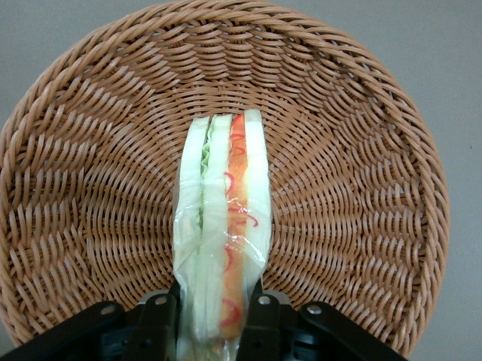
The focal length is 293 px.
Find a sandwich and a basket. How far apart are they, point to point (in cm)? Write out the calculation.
Sandwich: at (222, 227), depth ≈ 14.0 cm
Basket: at (90, 188), depth ≈ 21.7 cm
Gap across the image ≈ 10.5 cm
Depth gap = 21.7 − 14.0 = 7.7 cm
Distance = √(gap across the image² + depth gap²) = √(10.5² + 7.7²) = 13.0 cm
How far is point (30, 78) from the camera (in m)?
0.222
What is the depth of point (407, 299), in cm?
19.4
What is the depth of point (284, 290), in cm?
22.8
